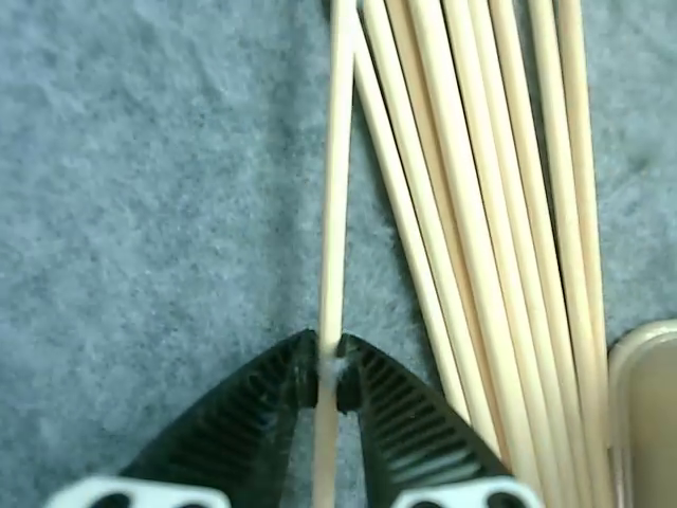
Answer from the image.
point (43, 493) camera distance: 0.129 metres
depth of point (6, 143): 0.123 metres
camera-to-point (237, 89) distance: 0.128 metres
